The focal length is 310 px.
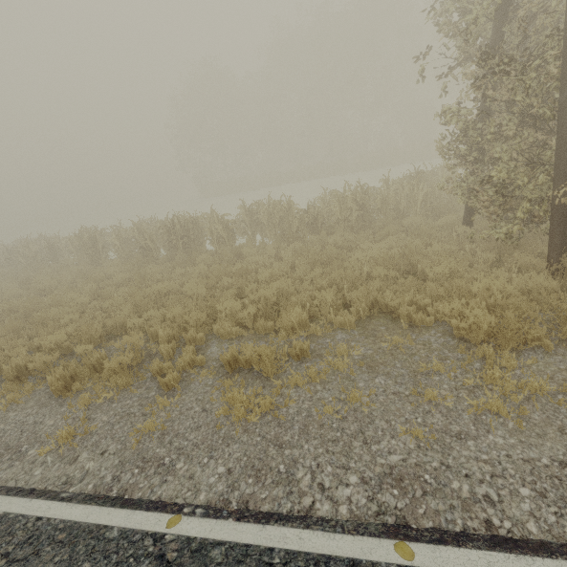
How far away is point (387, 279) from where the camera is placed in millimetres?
7522

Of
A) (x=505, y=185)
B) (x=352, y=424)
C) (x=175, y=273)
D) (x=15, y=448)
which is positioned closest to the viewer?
(x=352, y=424)

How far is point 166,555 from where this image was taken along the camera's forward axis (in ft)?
9.10

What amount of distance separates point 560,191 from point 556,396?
357 cm

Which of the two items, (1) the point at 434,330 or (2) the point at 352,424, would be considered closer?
(2) the point at 352,424

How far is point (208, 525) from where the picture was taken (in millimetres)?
2950

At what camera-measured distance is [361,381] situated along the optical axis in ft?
14.7

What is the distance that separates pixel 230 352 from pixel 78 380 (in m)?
3.19

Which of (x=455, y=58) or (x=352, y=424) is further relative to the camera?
(x=455, y=58)

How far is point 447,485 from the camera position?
9.91ft

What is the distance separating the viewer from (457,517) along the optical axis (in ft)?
9.01

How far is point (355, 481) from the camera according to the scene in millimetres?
3207

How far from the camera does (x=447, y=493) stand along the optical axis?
294 centimetres

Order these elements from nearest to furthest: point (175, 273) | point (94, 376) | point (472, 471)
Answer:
1. point (472, 471)
2. point (94, 376)
3. point (175, 273)

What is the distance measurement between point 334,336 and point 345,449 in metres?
2.32

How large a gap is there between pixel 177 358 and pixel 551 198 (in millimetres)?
7981

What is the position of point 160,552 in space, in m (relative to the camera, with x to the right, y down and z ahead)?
(-1.12, 2.42, 2.80)

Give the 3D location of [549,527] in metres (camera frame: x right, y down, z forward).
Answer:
(2.14, 1.96, 2.57)

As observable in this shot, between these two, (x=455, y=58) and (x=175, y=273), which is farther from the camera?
(x=175, y=273)

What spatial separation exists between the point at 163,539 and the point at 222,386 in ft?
7.19

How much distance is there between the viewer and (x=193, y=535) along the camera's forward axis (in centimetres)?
289
